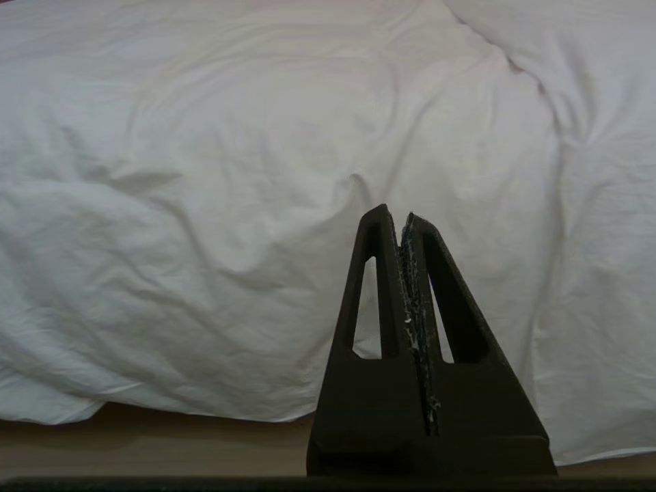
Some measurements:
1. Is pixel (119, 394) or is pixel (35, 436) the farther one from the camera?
pixel (35, 436)
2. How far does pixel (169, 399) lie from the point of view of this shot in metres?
0.640 meters
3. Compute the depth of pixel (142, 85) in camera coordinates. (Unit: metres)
0.599 meters
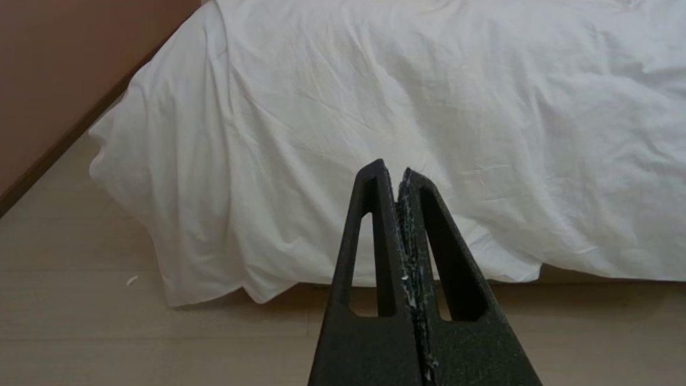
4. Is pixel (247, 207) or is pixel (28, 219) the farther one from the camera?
pixel (28, 219)
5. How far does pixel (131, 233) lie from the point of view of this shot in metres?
1.201 meters
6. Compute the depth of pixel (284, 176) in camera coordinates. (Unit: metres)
0.705 meters
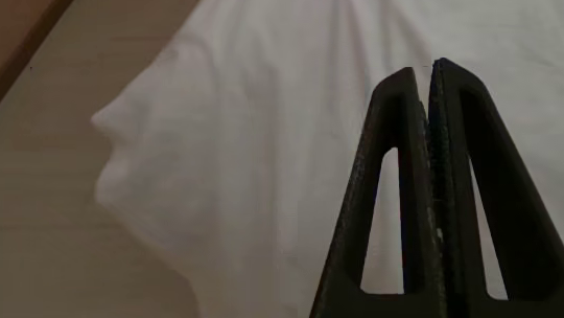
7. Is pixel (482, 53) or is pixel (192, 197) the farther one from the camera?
pixel (192, 197)
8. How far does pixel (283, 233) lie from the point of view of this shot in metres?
0.603 meters
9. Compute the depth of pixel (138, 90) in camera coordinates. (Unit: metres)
0.636 meters
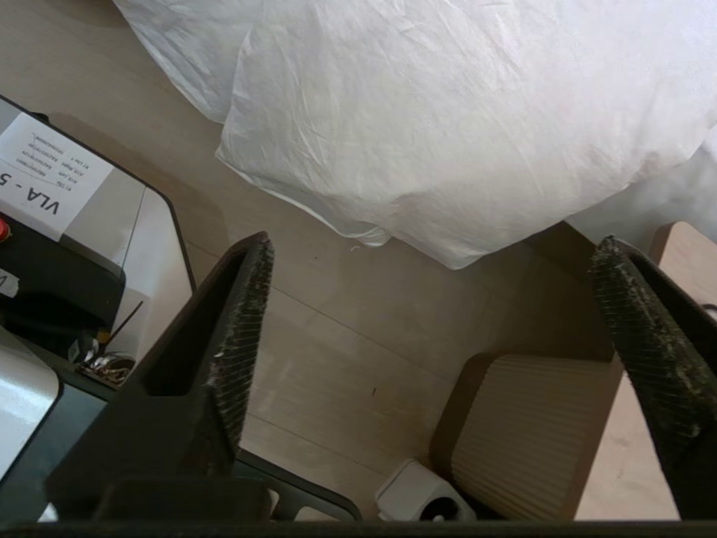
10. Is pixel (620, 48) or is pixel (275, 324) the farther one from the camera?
pixel (275, 324)
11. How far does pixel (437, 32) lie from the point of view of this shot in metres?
0.364 meters
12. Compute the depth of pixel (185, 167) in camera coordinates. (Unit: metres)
0.827 meters
